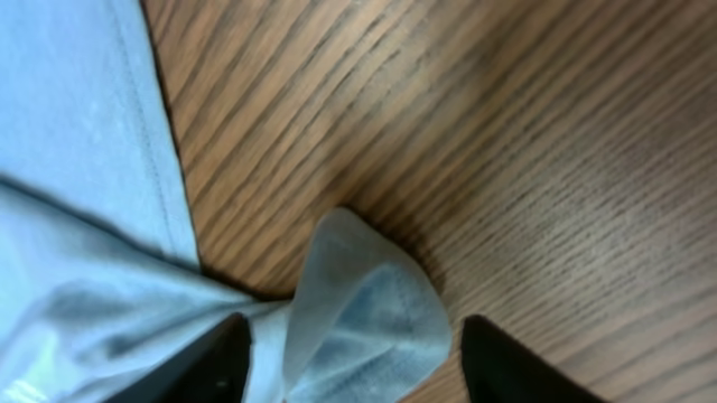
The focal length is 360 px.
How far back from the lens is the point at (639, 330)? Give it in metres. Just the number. 0.118
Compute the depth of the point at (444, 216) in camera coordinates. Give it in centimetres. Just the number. 11.8
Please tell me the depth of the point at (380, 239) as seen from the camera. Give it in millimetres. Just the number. 124
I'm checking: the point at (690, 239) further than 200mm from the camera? Nope.
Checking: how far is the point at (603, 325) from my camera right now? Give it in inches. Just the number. 4.7
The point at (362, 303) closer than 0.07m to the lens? Nope.
